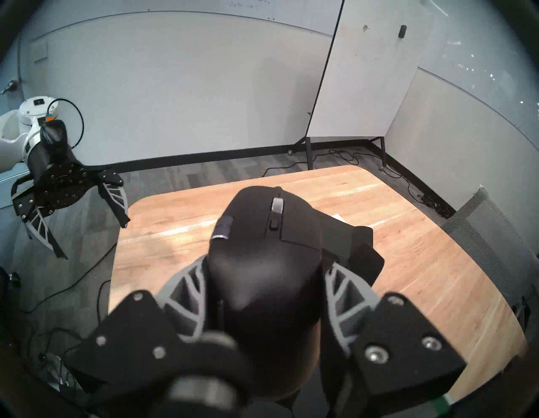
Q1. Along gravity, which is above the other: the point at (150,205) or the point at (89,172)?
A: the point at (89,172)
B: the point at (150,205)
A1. A: the point at (89,172)

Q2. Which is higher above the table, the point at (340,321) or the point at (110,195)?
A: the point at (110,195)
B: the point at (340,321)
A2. B: the point at (340,321)

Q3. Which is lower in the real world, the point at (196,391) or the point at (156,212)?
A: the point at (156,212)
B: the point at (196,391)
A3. A: the point at (156,212)

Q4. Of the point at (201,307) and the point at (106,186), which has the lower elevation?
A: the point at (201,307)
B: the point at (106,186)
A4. B: the point at (106,186)

